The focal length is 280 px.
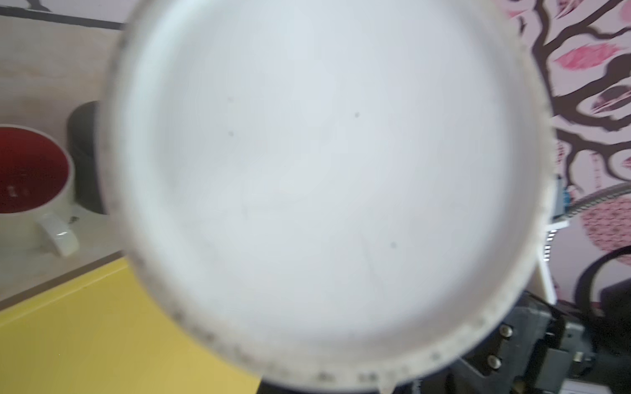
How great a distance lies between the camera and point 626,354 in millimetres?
209

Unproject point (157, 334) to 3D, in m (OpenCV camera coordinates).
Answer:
(-0.172, 0.140, 0.307)

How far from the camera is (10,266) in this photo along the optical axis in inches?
10.43

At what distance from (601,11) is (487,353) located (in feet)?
1.90

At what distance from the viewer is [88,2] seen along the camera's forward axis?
44.2 centimetres

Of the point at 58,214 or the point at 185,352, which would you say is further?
the point at 185,352

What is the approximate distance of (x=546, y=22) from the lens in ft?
1.64

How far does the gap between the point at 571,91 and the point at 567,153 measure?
0.341ft

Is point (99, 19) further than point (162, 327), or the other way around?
point (99, 19)

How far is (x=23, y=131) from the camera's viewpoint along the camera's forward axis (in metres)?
0.25

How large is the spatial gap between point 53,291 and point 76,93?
0.25 metres

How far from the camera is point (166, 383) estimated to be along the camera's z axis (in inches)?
11.51

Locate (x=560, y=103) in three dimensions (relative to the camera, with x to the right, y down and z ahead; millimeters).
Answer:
(451, -162, 517)

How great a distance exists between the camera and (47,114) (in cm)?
34.1

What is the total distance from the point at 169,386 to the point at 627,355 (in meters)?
0.40

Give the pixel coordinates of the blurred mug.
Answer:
(323, 170)

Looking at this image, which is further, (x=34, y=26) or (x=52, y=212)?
(x=34, y=26)

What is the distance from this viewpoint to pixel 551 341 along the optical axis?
184mm
